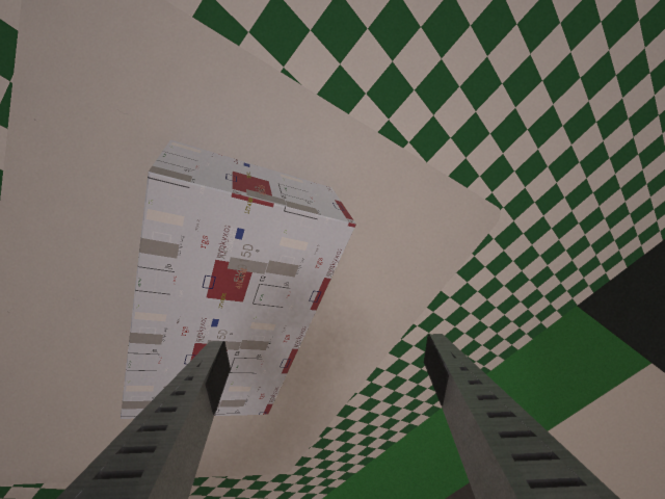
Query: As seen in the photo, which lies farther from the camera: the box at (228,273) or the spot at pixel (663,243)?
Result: The spot at pixel (663,243) is the more distant one.
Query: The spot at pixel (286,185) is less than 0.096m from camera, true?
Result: nope
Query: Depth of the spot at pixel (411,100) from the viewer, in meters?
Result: The depth is 0.233m.
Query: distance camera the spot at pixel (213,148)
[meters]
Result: Approximately 0.216m.
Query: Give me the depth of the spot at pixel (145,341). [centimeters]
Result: Maybe 20.9cm.
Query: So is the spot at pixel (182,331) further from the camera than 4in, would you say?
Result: yep
